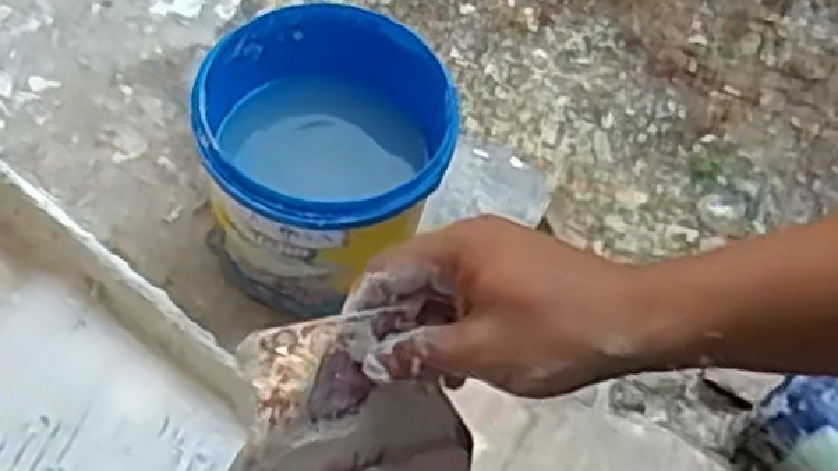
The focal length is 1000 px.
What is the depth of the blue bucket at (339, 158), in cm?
67.8
